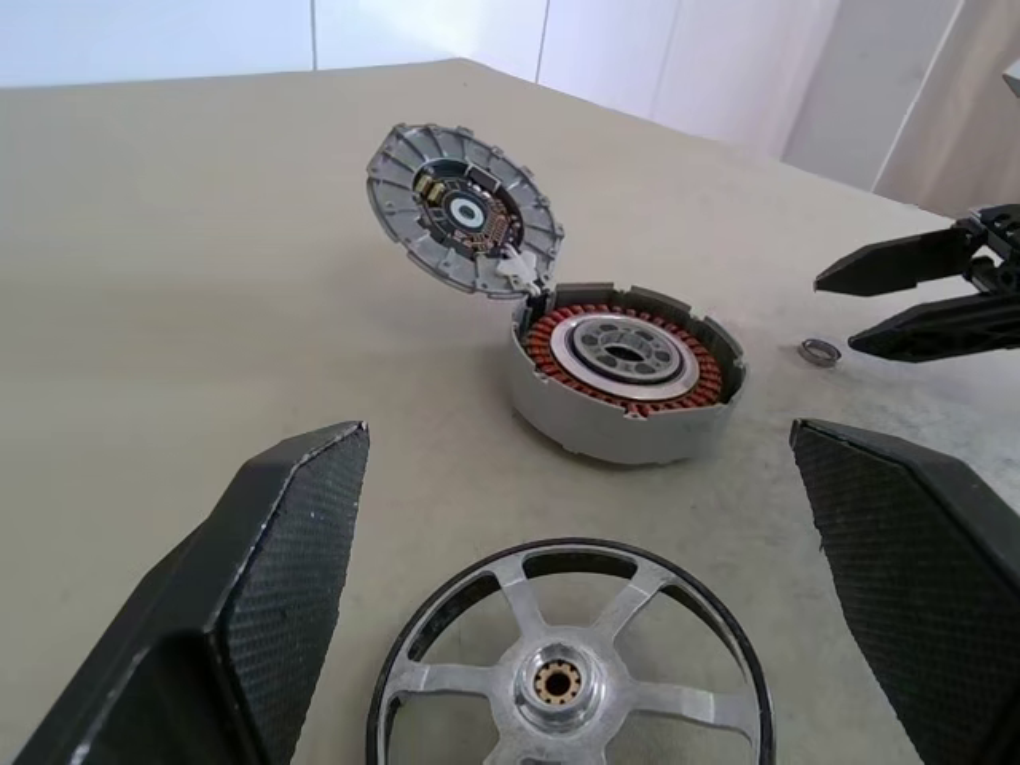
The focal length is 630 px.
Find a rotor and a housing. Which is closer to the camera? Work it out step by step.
Rotor: pixel (571, 676), depth ≈ 13.6 cm
Housing: pixel (627, 368), depth ≈ 24.0 cm
Compare the depths: 13.6 < 24.0
Closer to the camera: rotor
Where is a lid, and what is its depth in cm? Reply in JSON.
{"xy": [461, 206], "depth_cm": 27.2}
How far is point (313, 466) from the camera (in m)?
0.079
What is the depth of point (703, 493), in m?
0.223
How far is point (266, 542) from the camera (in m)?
0.065
